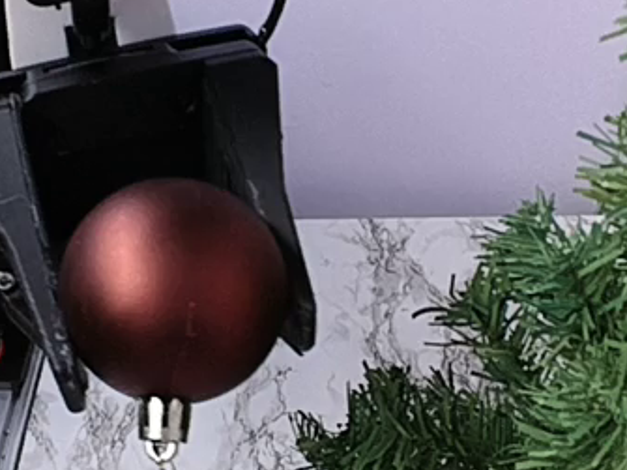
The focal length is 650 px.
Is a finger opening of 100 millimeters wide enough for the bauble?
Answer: yes
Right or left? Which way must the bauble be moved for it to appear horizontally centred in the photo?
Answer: right
